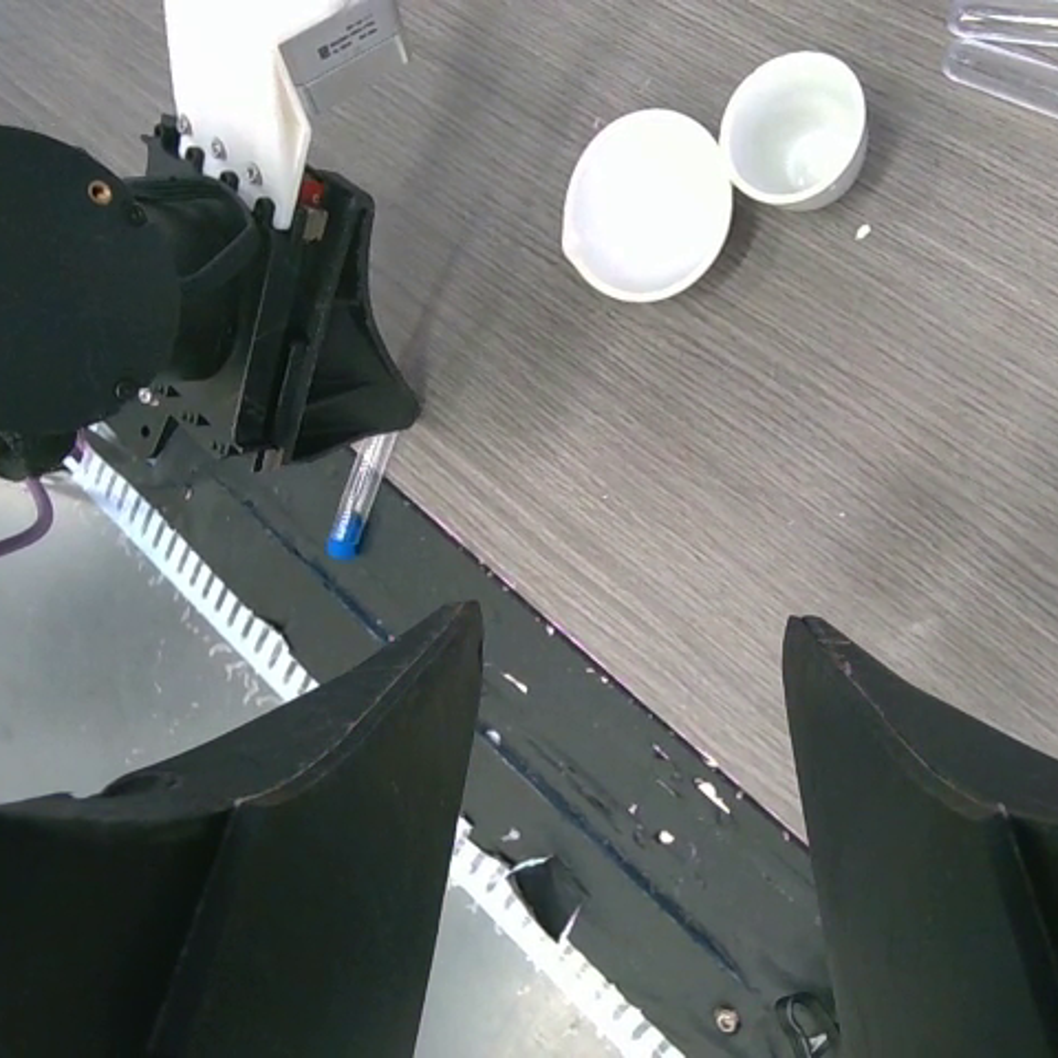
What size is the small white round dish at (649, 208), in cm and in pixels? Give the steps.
Real size ≈ 6.5 cm
Edge pixels: (648, 111), (648, 300)
Size in pixels = 300 − 111 = 189 px
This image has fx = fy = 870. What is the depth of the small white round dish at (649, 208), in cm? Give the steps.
Distance from the camera = focal length × real size ÷ size in pixels = 870 × 6.5 ÷ 189 = 29.9 cm
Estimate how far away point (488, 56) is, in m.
0.348
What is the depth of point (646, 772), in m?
0.344
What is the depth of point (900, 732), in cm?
8.9
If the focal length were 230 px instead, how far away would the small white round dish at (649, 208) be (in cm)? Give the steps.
Distance from the camera = focal length × real size ÷ size in pixels = 230 × 6.5 ÷ 189 = 7.9 cm
